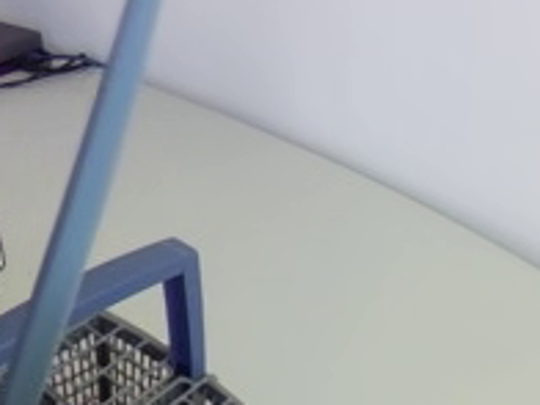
Operator: which one closer to camera, the spot at pixel column 293, row 42 or the spot at pixel column 45, row 75? Answer in a sentence.
Robot: When the spot at pixel column 293, row 42 and the spot at pixel column 45, row 75 are compared by distance to the camera, the closer is the spot at pixel column 293, row 42.
Operator: which one closer to camera, the spot at pixel column 384, row 309 or the spot at pixel column 174, row 45? Answer in a sentence.
Robot: When the spot at pixel column 384, row 309 and the spot at pixel column 174, row 45 are compared by distance to the camera, the closer is the spot at pixel column 384, row 309.
Operator: which one closer to camera, the spot at pixel column 95, row 296 or the spot at pixel column 293, row 387? Answer in a sentence.
Robot: When the spot at pixel column 95, row 296 and the spot at pixel column 293, row 387 are compared by distance to the camera, the closer is the spot at pixel column 95, row 296.
Operator: Find the depth of the spot at pixel column 320, row 56. Answer in a sentence.
Robot: The distance between the lens and the spot at pixel column 320, row 56 is 76.4 cm.
Operator: how far away is the spot at pixel column 320, row 56 from the spot at pixel column 95, row 296
Answer in a sentence.
Robot: The real-world distance between the spot at pixel column 95, row 296 and the spot at pixel column 320, row 56 is approximately 58.7 cm.
Operator: Estimate the distance that separates the spot at pixel column 174, row 45 and the spot at pixel column 384, row 309. Answer in a sentence.
Robot: The vector from the spot at pixel column 174, row 45 to the spot at pixel column 384, row 309 has a length of 53.1 cm.
